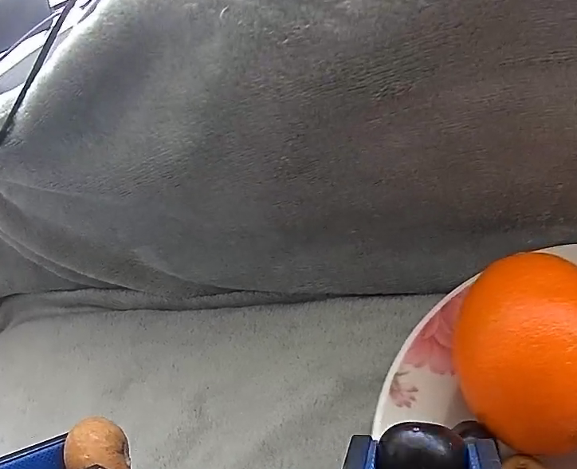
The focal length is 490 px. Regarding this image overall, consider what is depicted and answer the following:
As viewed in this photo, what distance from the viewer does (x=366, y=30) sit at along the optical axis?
0.15m

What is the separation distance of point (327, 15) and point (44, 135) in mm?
139

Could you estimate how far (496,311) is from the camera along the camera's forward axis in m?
0.15

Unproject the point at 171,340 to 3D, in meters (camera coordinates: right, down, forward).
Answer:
(-0.076, 0.064, 0.303)

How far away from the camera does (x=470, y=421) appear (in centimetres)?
16.4

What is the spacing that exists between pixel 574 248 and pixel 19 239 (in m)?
0.34

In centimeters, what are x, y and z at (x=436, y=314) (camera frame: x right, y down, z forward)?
(6.3, 3.4, 20.1)

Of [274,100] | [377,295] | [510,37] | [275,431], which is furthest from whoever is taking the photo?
[377,295]

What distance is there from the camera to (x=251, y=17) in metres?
0.16

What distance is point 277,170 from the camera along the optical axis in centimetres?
20.2

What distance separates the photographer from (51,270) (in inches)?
13.94

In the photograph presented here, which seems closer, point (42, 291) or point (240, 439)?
point (240, 439)

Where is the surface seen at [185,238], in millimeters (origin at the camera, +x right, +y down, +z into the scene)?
(-56, 0, 263)

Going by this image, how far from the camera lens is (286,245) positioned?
247 mm

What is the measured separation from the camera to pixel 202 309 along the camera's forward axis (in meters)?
0.31

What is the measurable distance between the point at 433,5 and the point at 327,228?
116 mm

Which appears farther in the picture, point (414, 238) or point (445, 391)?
point (414, 238)

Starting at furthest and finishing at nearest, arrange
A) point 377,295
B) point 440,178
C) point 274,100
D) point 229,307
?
point 229,307 > point 377,295 > point 440,178 > point 274,100

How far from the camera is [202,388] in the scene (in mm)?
265

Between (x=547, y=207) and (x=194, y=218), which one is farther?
(x=194, y=218)

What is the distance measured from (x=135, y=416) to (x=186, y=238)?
111mm

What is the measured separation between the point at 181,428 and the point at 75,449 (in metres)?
0.11

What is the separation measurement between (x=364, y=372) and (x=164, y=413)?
0.12 metres
